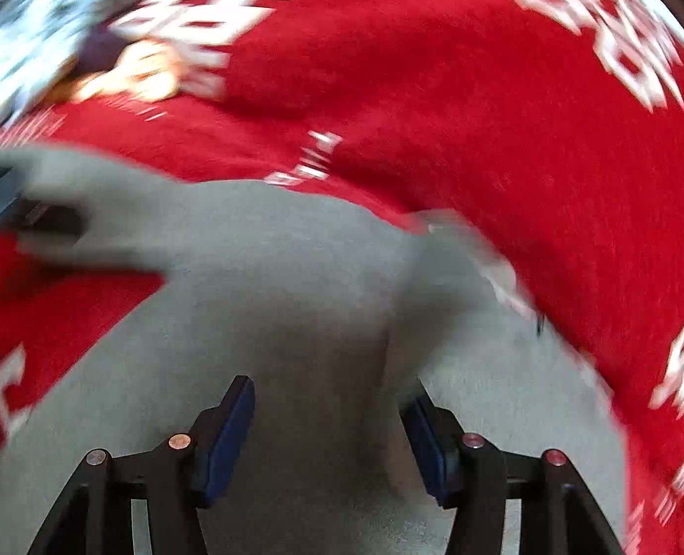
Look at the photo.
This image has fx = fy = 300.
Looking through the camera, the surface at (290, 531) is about 0.09 metres away.
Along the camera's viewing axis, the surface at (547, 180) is 0.23 metres out.
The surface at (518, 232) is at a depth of 0.26 metres.
